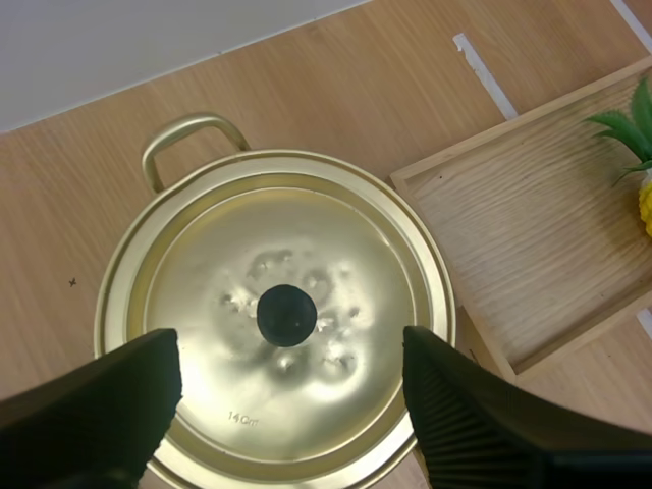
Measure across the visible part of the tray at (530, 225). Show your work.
True size ≈ 15.6 cm
Opposite edges: (520, 116), (611, 316)
Apparent size = √((611 - 520)² + (316 - 116)²) = 220 px
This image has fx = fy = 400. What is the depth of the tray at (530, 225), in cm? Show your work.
Distance = focal length · true size / apparent size = 400 · 15.6 / 220 = 28.4 cm
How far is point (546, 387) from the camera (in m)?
0.269
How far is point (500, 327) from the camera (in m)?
0.269
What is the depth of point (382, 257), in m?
0.206
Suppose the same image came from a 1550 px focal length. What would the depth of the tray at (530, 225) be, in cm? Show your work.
Distance = focal length · true size / apparent size = 1550 · 15.6 / 220 = 109.9 cm
